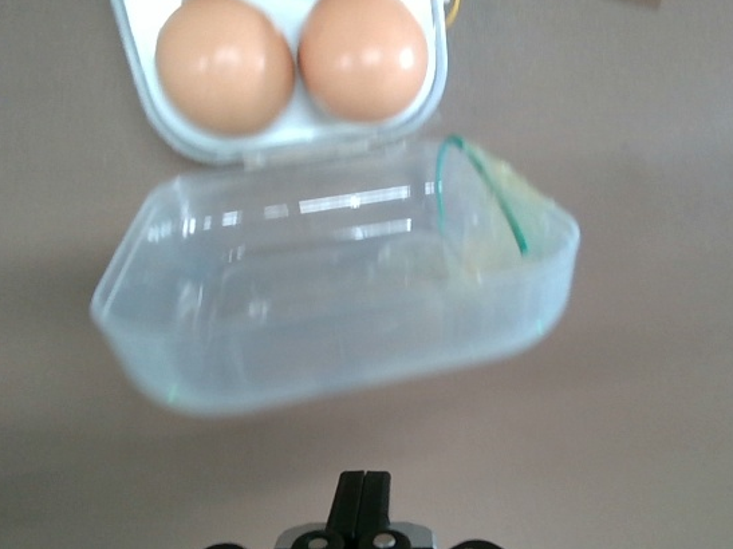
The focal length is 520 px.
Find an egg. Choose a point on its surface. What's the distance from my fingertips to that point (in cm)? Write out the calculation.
Where the fingertips would meet: pixel (365, 501), depth ≈ 16.4 cm
Egg: pixel (362, 46), depth ≈ 16.6 cm
Ahead = object depth - fingertip depth = 16.6 - 16.4 = 0.2 cm
Right of the fingertips ≈ -0.1 cm
Down from the fingertips ≈ -14.6 cm
Straight-line distance = sqrt(ahead^2 + right^2 + down^2) = sqrt(0.2^2 + (-0.1)^2 + (-14.6)^2) = 14.6 cm
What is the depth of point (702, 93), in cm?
24.2
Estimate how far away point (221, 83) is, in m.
0.161
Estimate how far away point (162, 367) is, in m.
0.186
